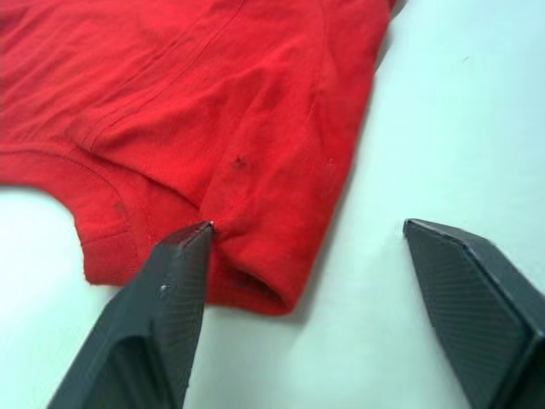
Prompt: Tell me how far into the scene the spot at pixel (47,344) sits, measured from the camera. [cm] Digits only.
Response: 12.1

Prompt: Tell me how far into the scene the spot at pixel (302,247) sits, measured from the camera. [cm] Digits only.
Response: 9.5

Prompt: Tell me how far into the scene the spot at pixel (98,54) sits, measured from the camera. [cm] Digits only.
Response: 18.0

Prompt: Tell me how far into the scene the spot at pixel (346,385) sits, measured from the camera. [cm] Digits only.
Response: 8.7

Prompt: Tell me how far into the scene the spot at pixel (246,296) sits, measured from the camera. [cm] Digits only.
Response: 9.6

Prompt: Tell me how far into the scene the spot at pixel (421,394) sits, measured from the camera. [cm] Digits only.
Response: 8.1

